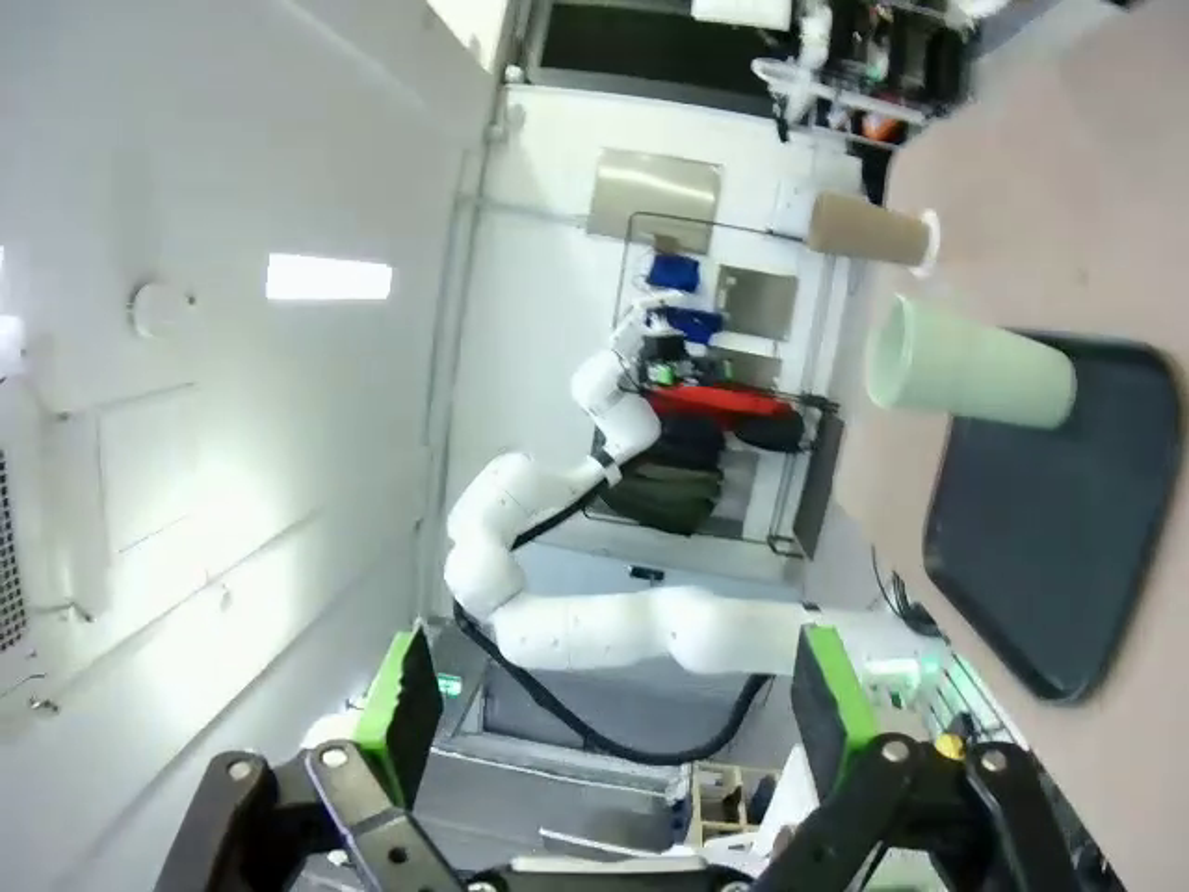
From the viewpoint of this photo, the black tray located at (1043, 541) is 452 millimetres away.
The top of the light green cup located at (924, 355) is 159 millimetres above the table.
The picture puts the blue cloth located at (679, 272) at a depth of 4174 millimetres.
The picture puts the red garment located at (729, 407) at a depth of 4135 millimetres.
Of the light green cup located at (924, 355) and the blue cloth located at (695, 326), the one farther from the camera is the blue cloth.
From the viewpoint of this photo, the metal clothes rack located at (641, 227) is 4145 millimetres away.
